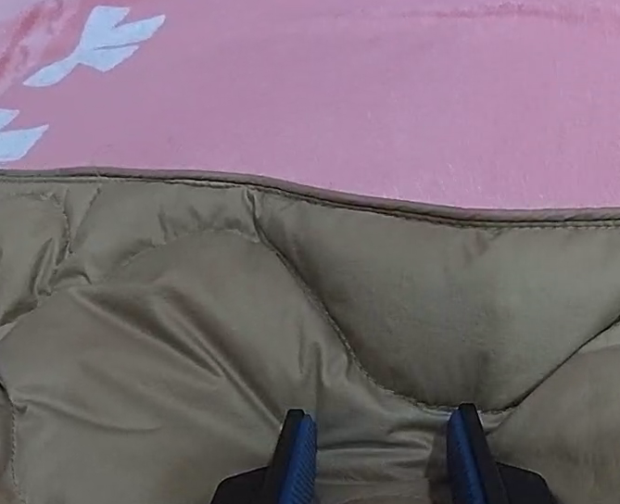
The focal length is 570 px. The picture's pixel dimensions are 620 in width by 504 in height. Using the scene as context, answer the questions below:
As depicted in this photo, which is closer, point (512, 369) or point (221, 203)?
point (512, 369)

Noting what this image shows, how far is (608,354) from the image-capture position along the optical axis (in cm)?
10.6

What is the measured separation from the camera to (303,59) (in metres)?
0.331

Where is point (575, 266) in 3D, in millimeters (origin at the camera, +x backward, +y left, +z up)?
(-113, -56, -3)

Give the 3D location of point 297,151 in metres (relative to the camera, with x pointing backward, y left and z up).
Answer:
(-0.267, 0.007, 0.047)

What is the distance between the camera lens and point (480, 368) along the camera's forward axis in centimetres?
11.4

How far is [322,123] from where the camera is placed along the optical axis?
279 mm

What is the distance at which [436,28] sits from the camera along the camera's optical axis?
12.82 inches

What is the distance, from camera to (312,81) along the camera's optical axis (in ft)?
1.017

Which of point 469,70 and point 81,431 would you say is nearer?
point 81,431

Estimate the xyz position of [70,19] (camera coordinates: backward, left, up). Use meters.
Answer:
(-0.458, 0.220, 0.209)

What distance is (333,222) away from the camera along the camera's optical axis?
0.440 ft

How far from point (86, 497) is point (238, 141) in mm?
210

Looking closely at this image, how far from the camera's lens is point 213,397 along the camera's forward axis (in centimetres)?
12.0

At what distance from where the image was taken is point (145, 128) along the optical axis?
1.033 ft

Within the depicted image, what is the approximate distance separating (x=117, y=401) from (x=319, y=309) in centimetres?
5.0

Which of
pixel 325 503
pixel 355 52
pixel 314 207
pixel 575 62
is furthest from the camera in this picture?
pixel 355 52

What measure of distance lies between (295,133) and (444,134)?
7.2 centimetres

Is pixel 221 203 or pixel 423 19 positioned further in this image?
pixel 423 19

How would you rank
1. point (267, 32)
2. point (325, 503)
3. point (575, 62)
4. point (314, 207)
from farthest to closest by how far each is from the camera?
point (267, 32) > point (575, 62) > point (314, 207) > point (325, 503)
